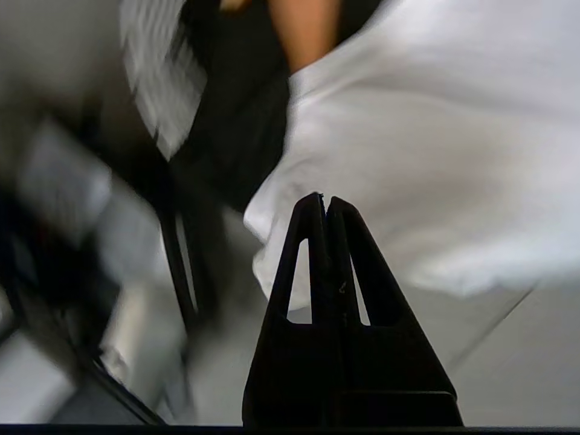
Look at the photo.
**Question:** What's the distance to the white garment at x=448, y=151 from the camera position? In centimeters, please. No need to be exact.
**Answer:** 24

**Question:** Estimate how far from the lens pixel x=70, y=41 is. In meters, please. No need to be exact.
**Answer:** 0.70

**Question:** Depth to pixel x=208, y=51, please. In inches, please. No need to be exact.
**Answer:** 14

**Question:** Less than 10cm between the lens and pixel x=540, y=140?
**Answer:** No

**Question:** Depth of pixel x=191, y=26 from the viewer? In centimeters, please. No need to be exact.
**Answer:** 38

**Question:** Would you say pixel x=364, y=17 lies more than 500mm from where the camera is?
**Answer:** No

